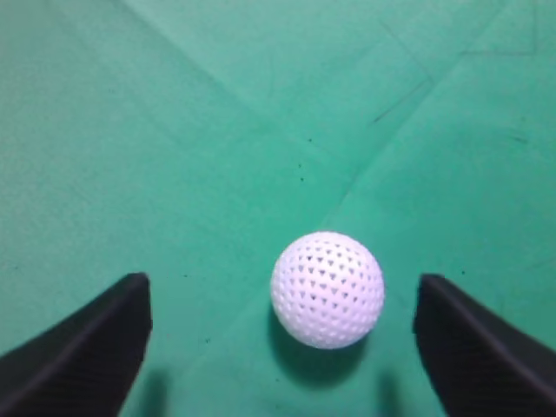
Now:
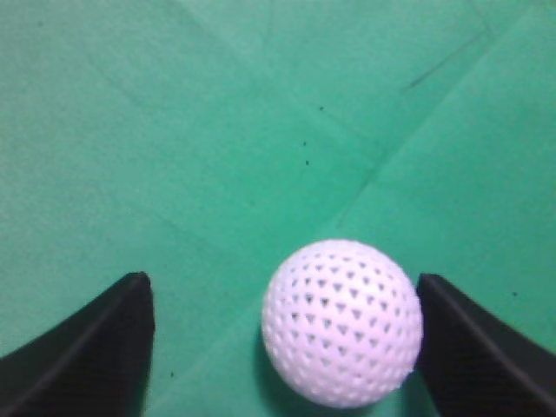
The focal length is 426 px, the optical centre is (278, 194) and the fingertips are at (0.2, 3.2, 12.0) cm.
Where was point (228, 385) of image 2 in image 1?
[249, 346]
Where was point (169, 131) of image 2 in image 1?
[202, 161]
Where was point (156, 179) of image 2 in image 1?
[194, 196]
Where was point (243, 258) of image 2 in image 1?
[257, 250]
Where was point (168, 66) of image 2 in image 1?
[201, 116]
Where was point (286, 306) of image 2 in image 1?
[286, 275]
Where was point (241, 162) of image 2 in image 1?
[254, 181]
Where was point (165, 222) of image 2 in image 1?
[200, 227]
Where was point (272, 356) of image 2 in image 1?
[278, 312]
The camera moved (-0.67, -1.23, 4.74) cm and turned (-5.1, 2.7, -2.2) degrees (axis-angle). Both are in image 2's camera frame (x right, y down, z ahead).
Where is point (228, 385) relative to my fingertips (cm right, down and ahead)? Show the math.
Match in image 1: (249, 346)
Lens distortion: small
Corrected for the turn = (249, 346) rotated by (5.1, -2.7, 2.2) degrees = (225, 303)
Shift in y = 303 - 385 = -82 px
Pixels from centre = 303 - 194 = 109 px
Depth = (focal length * move down - pixels from centre * move ahead) / shift = (426 * (-1.23) - 109 * 4.74) / (-82) = (-523.98 - 516.66) / (-82) = -1040.64 / (-82) = 12.7 cm
Right of the camera = (x - centre x) * depth / focal length = (228 - 278) * 12.7 / 426 = -1.5 cm
Down from the camera = (y - centre y) * depth / focal length = (385 - 194) * 12.7 / 426 = 5.7 cm
From the fingertips = (right, down, depth) - fingertips = (-1.5, 5.7, 12.7) - (0.2, 3.2, 12.0) = (-1.7, 2.5, 0.7) cm
Between the fingers? no
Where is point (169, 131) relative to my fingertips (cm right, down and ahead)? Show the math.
Match in image 1: (202, 161)
Lens distortion: small
Corrected for the turn = (202, 161) rotated by (5.1, -2.7, 2.2) degrees = (182, 119)
Shift in x = 182 - 169 = 13 px
Pixels from centre = 182 - 278 = -96 px
Depth = (focal length * move right - pixels from centre * move ahead) / shift = (426 * (-0.67) - (-96) * 4.74) / 13 = (-285.42 - (-455.04)) / 13 = 169.62 / 13 = 13.0 cm
Right of the camera = (x - centre x) * depth / focal length = (169 - 278) * 13.0 / 426 = -3.3 cm
Down from the camera = (y - centre y) * depth / focal length = (131 - 194) * 13.0 / 426 = -1.9 cm
From the fingertips = (right, down, depth) - fingertips = (-3.3, -1.9, 13.0) - (0.2, 3.2, 12.0) = (-3.5, -5.1, 1.0) cm
Between the fingers? no
